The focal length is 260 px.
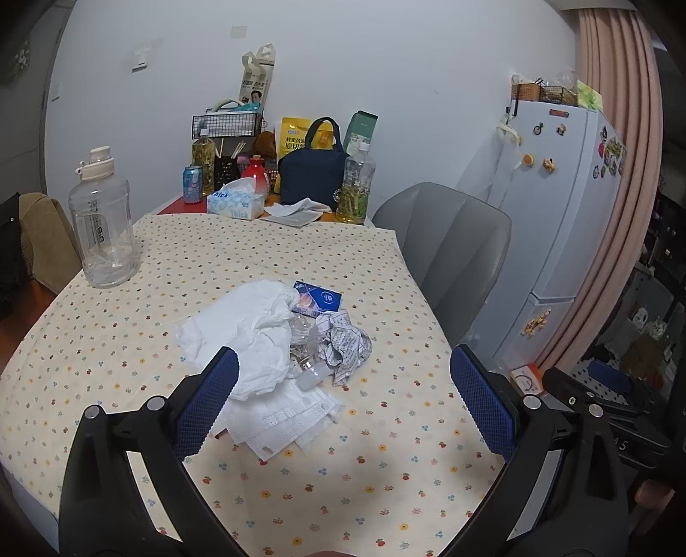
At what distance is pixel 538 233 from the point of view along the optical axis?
0.893 m

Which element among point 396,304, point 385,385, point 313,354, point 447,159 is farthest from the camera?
point 447,159

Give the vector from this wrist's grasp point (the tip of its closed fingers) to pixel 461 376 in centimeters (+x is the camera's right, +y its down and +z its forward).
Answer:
(5.0, 0.8, -3.4)

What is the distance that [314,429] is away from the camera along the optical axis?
0.222 m

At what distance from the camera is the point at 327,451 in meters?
0.205

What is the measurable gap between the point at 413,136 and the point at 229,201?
33.47 inches

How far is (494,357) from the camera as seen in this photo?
1122mm

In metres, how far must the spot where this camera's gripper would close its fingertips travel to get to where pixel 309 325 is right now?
0.135

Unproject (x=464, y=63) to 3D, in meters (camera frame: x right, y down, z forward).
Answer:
(0.575, -0.993, 0.840)

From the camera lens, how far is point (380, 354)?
0.330 m

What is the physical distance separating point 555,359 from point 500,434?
1.624m

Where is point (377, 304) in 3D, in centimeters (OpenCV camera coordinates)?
(5.6, 4.9, 42.7)

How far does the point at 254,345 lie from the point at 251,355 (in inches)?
0.42

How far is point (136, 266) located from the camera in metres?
0.368

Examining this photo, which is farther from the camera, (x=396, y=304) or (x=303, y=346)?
(x=396, y=304)

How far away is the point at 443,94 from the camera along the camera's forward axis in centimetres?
92.7

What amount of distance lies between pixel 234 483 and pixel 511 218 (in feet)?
4.369

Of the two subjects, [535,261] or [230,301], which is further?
[535,261]

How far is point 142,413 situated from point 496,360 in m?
1.393

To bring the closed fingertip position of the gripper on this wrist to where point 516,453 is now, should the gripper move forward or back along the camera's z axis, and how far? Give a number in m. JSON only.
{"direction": "back", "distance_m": 0.086}

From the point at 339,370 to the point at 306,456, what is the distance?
10.0cm

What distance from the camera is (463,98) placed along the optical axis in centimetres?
93.8

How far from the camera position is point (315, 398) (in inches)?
9.13

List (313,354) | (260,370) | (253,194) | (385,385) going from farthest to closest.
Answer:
(253,194) → (385,385) → (313,354) → (260,370)

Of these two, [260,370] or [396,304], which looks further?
[396,304]

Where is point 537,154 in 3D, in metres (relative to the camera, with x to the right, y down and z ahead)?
(0.861, -0.534, 0.842)

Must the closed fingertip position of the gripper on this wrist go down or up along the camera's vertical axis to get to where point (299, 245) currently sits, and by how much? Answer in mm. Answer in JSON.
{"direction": "up", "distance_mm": 98}
